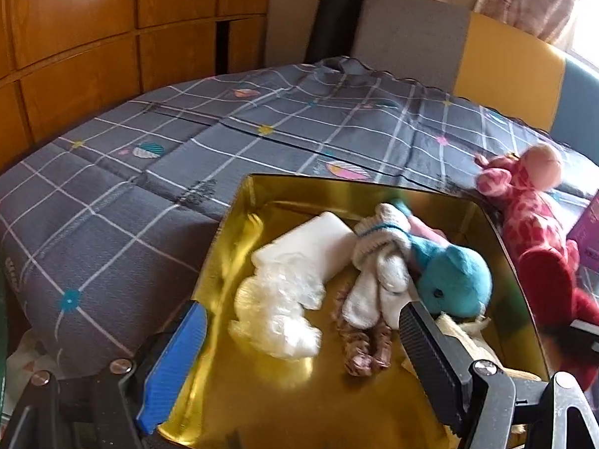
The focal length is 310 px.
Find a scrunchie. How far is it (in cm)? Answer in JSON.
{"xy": [363, 347], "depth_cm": 22.1}
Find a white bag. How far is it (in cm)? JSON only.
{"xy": [274, 312], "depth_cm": 21.2}
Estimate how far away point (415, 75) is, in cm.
88.5
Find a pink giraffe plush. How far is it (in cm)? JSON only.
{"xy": [527, 207], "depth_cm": 29.9}
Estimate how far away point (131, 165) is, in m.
0.414
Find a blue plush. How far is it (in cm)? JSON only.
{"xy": [454, 276], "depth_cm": 22.1}
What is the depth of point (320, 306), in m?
0.263
